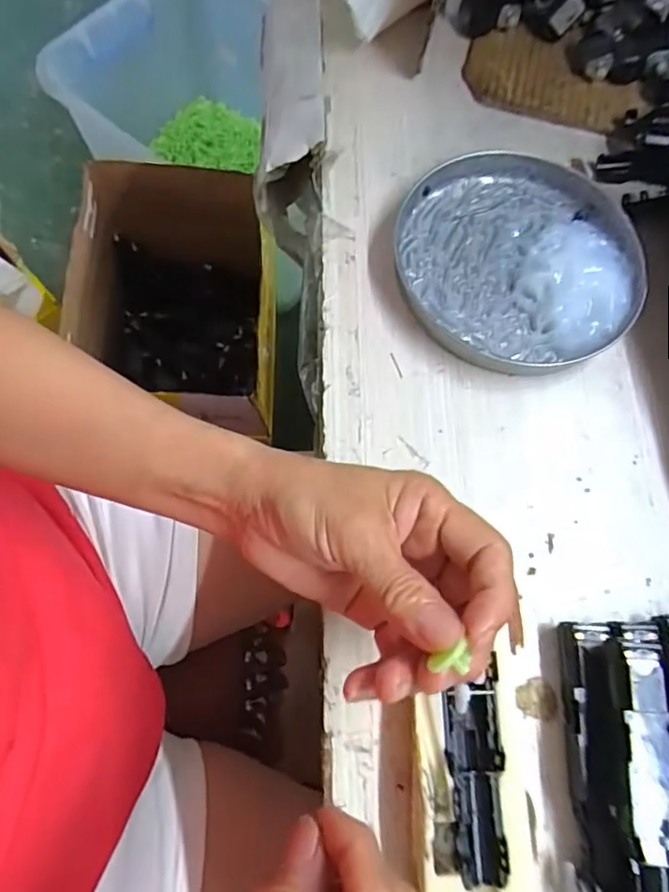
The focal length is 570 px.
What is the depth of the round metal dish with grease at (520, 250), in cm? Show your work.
Edge pixels: (395, 263), (646, 263)
Physical size ≈ 14.9 cm
Size in pixels = 646 − 395 = 251 px
Depth = focal length × physical size / size in pixels = 570 × 14.9 / 251 = 33.8 cm
